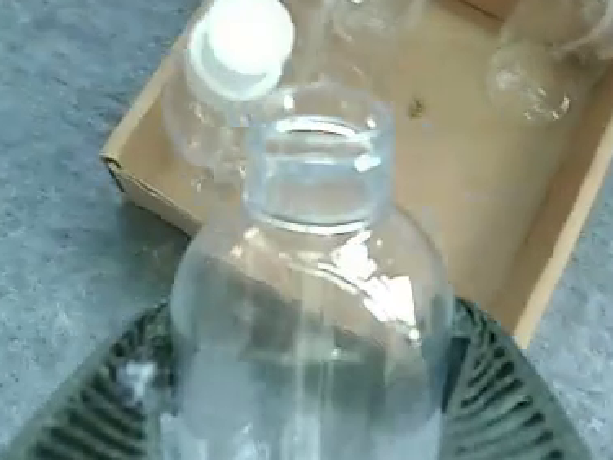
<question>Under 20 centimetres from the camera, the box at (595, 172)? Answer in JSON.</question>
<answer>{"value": false}</answer>
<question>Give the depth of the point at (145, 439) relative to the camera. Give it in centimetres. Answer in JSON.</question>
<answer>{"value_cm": 9.8}</answer>
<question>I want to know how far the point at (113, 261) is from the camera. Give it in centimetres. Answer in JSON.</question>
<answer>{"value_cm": 28.0}</answer>
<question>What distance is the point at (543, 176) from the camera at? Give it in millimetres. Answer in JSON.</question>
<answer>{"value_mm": 292}</answer>
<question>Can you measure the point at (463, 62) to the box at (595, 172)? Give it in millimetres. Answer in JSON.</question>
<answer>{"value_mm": 82}</answer>
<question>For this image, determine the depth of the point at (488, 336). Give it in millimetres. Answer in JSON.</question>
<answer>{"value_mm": 115}</answer>
